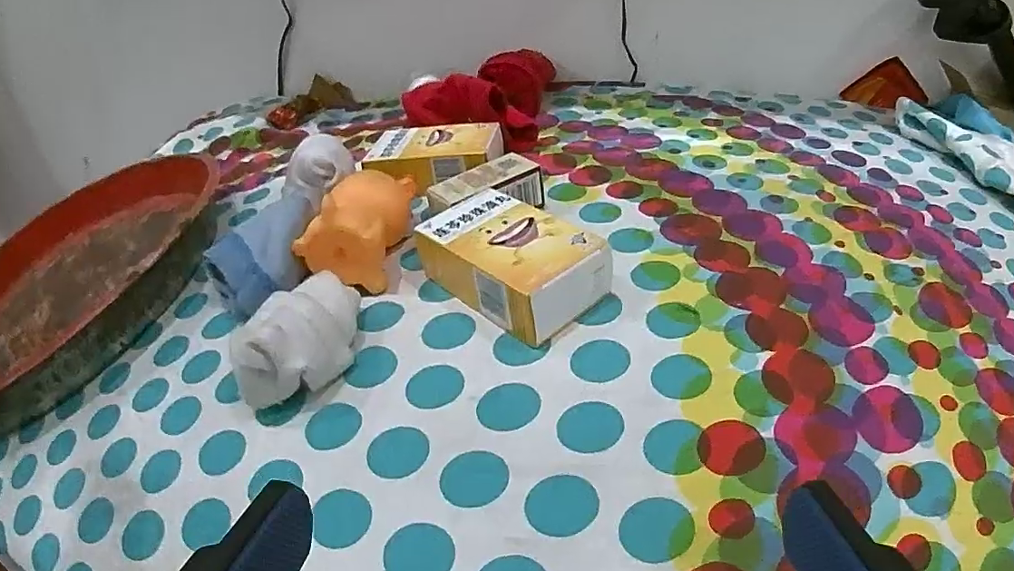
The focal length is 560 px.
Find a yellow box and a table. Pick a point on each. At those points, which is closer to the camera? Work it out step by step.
Yellow box: at (512, 271), depth ≈ 23.4 cm
Table: at (639, 435), depth ≈ 20.1 cm
Comparison: 20.1 < 23.4
Closer to the camera: table
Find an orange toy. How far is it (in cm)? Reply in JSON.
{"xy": [358, 231], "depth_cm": 25.9}
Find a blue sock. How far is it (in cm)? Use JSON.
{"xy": [258, 253], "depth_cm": 25.9}
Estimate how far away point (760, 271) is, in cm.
26.7
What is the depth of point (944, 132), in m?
0.345
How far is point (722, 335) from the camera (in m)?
0.236
